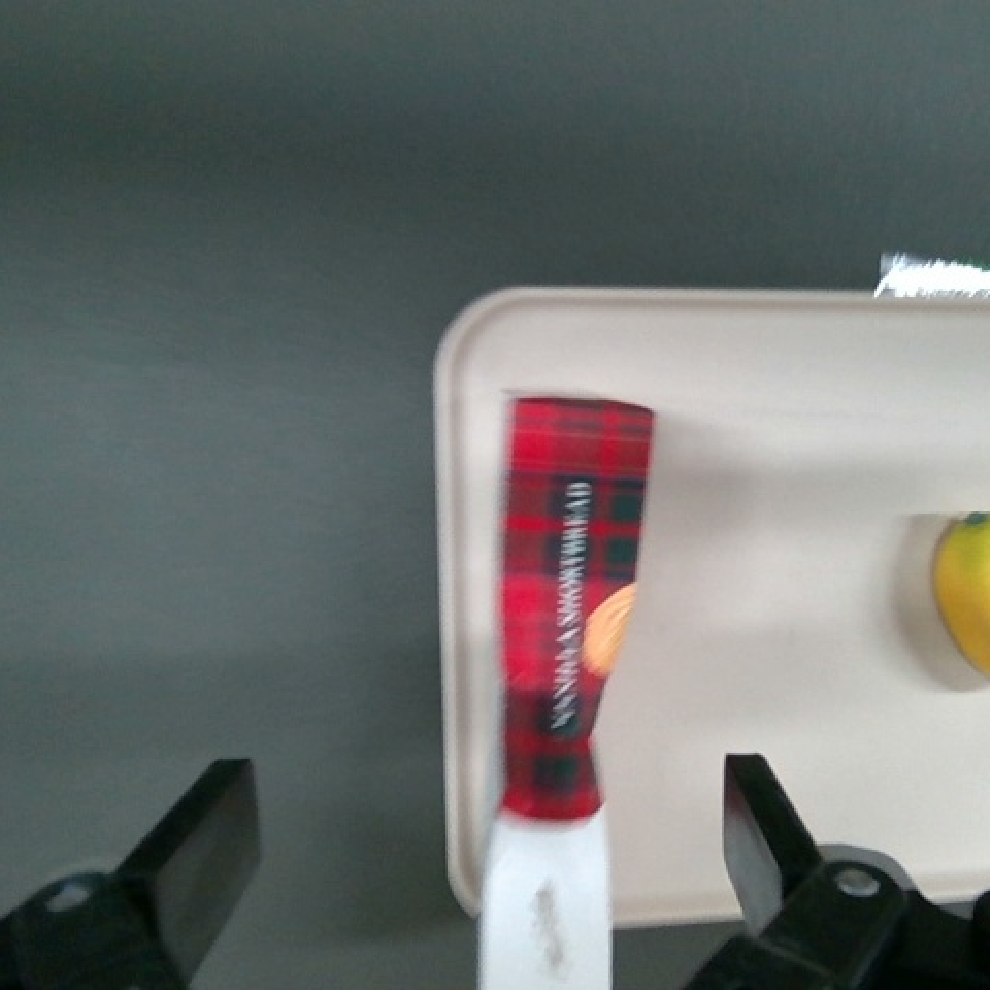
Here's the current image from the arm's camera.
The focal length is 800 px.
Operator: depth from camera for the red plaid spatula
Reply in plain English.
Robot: The depth is 0.225 m.
